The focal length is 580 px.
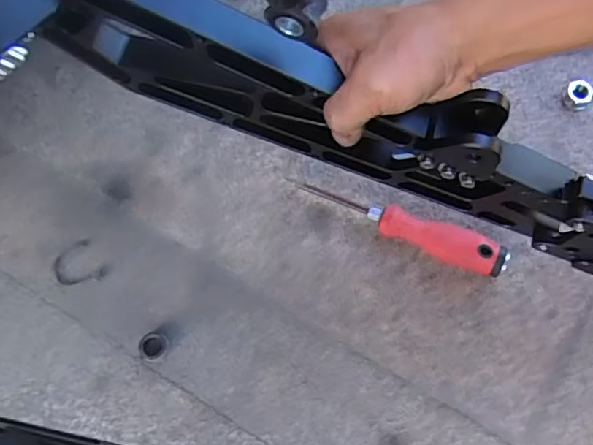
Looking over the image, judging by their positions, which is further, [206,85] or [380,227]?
[380,227]

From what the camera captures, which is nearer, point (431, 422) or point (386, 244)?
point (431, 422)

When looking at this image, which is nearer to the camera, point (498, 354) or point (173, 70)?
point (173, 70)

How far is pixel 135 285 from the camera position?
53.0 centimetres

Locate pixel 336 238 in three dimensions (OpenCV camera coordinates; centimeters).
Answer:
(3.8, 1.5, 52.1)

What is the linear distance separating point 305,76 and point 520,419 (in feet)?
1.07

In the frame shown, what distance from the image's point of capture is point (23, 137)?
23.20 inches

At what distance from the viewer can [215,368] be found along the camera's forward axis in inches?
19.77

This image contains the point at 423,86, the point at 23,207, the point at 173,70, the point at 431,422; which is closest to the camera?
the point at 423,86

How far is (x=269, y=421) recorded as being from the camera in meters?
0.48

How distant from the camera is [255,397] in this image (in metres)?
0.49

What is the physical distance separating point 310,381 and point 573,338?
0.23 m

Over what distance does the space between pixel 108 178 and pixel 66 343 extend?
15.2cm

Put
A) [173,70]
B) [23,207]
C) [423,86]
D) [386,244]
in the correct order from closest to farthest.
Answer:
[423,86] → [173,70] → [386,244] → [23,207]

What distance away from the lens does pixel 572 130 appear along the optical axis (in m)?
0.53

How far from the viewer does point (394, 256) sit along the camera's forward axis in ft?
1.66

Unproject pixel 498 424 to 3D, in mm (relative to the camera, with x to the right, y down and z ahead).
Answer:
(165, 164, 456)

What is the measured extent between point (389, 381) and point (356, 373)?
29mm

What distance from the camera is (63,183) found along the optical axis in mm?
572

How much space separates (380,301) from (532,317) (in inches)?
5.21

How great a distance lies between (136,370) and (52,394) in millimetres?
69

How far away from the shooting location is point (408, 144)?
351mm

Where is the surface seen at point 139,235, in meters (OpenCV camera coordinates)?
(-0.137, 0.012, 0.543)
